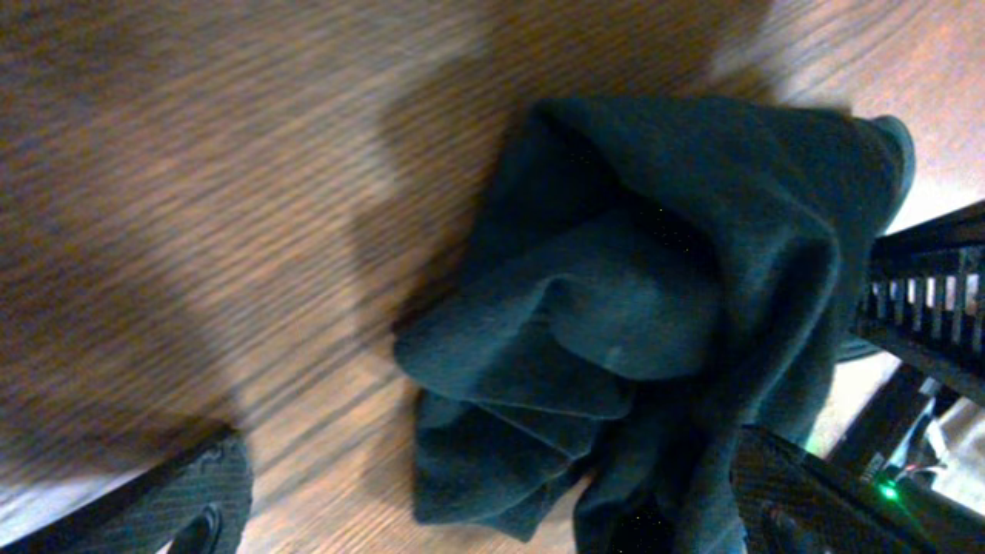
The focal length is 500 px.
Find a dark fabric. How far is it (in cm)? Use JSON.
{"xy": [637, 328], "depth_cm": 10.8}
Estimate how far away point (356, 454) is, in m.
0.114
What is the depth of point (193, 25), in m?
0.072
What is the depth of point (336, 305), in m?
0.099
